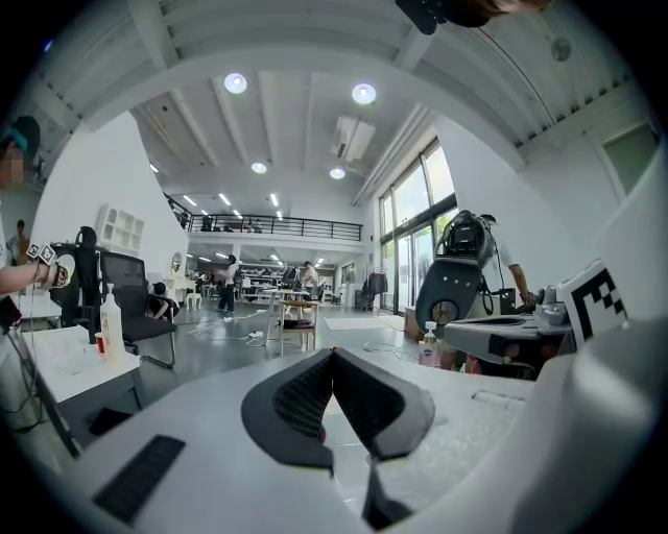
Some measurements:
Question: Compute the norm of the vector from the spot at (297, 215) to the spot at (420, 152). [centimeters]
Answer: My estimate is 483.5 cm.

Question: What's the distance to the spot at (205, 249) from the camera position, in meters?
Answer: I'd estimate 5.490 m.

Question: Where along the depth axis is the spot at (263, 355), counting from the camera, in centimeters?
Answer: 160.5 cm or so.

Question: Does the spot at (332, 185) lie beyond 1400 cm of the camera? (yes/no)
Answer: no

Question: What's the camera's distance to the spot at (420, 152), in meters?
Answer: Close to 3.313 m.

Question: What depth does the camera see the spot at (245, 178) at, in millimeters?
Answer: Its depth is about 5701 mm.

